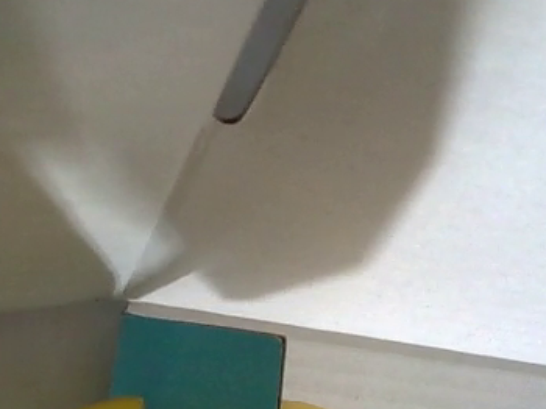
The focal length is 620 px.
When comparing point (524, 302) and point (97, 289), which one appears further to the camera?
point (524, 302)

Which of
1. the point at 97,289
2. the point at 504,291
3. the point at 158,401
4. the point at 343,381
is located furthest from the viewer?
the point at 504,291

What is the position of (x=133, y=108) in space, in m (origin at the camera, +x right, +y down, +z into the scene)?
(-0.028, -0.019, 0.122)

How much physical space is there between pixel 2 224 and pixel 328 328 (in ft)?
0.229

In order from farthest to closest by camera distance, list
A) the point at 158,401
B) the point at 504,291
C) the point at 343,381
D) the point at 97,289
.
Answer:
1. the point at 504,291
2. the point at 343,381
3. the point at 97,289
4. the point at 158,401

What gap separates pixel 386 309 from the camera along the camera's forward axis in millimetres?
141

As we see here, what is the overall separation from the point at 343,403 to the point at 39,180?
7.7 cm

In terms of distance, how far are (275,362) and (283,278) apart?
4.5cm

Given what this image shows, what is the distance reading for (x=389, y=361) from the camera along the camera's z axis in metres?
0.140

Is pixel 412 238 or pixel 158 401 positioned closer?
pixel 158 401

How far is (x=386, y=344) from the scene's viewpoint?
0.140m

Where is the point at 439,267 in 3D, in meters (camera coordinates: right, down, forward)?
(0.039, 0.015, 0.150)

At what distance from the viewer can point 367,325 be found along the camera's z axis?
0.453 feet

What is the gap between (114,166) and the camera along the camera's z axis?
116mm

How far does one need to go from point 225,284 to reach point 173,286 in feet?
0.034

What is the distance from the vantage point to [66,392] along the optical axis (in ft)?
0.335

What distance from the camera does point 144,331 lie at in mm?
88

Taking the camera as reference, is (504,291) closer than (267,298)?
No

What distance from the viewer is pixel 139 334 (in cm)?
8.8

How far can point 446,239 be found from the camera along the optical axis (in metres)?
0.152

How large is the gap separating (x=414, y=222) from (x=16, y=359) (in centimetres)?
9.2

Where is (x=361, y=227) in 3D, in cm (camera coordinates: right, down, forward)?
(1.9, 0.5, 14.1)

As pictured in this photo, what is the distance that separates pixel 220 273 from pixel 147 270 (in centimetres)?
1.5
